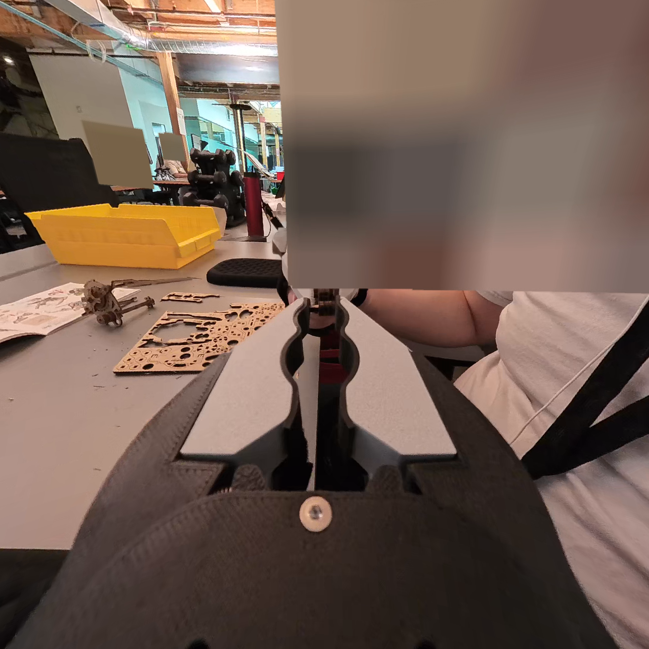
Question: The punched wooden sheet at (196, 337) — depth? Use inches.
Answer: Approx. 13.2 inches.

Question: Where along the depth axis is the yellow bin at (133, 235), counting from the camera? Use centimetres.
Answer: Approx. 53.0 centimetres.

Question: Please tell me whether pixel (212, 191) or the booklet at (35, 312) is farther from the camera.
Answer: Pixel (212, 191).

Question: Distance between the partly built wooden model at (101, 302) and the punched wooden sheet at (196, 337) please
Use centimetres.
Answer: Approx. 13.1 centimetres.

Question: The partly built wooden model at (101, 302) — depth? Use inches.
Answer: Approx. 13.5 inches.

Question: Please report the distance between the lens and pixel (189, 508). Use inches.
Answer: Approx. 2.0 inches.

